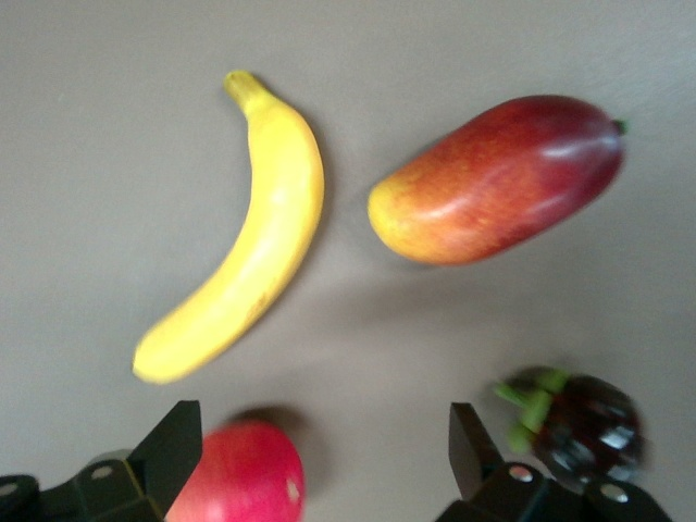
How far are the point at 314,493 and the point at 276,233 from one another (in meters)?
0.185

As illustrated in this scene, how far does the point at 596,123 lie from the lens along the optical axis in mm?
184

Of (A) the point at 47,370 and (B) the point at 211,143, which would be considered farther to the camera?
(A) the point at 47,370

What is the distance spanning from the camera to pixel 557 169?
0.178 meters

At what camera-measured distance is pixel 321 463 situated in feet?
0.919

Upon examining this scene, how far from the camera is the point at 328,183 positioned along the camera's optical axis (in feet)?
0.812

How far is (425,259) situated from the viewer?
20.8 cm

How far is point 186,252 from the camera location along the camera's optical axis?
265 millimetres

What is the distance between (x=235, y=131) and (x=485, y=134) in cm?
14.4

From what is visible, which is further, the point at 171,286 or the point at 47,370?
the point at 47,370

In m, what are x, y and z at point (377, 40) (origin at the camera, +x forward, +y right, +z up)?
(0.231, 0.015, 0.124)

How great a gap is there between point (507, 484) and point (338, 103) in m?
0.205

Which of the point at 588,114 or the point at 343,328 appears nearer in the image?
the point at 588,114

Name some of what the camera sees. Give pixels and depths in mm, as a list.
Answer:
- red-and-yellow mango-like fruit (499, 179): 181 mm
- plain red round fruit (241, 480): 222 mm
- yellow banana (248, 243): 220 mm

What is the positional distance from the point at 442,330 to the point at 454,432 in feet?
0.375

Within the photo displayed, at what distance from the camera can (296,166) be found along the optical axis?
216 mm

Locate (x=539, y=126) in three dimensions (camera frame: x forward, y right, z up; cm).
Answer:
(17.9, 8.0, 5.9)

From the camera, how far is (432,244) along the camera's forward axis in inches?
7.84
